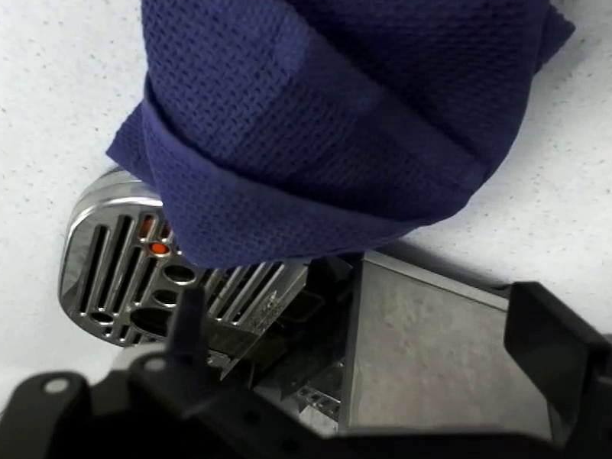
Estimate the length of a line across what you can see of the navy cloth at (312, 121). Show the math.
Physical size ≈ 18.4 cm
Opposite edges: (125, 121), (520, 121)
Apparent size = 520 − 125 = 395 px
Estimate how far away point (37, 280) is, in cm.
45.1
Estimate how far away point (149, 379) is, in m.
0.108
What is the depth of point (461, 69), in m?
0.231
